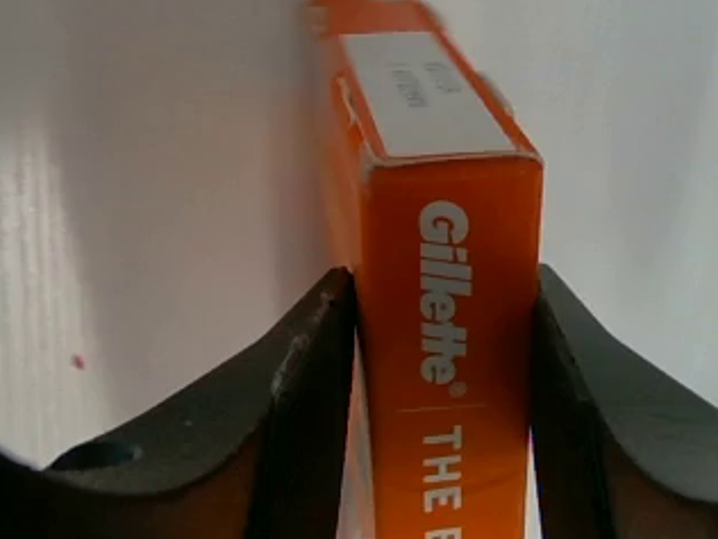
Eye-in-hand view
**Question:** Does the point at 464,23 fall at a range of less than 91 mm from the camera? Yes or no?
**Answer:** No.

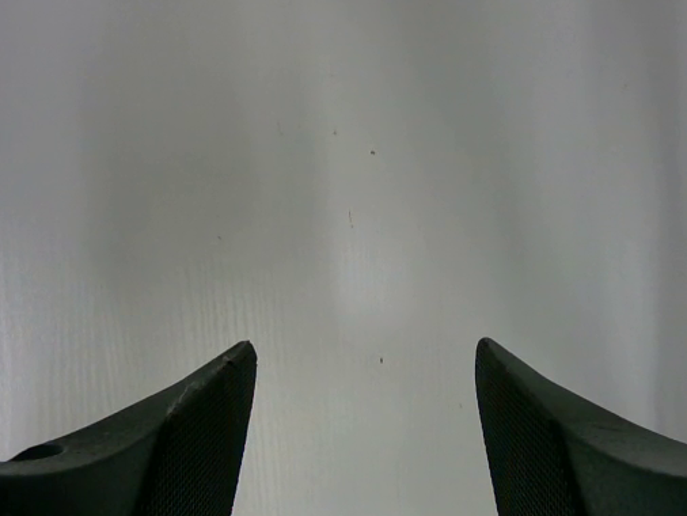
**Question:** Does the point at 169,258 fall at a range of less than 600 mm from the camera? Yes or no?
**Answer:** Yes.

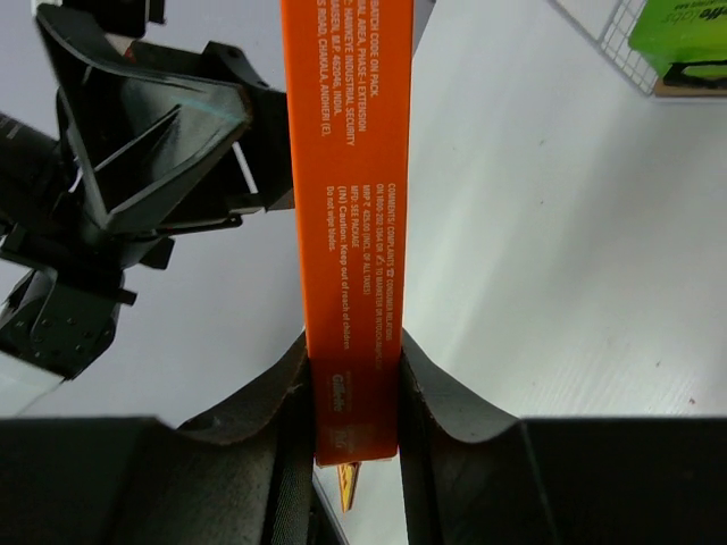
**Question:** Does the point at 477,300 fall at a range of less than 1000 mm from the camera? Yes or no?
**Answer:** Yes.

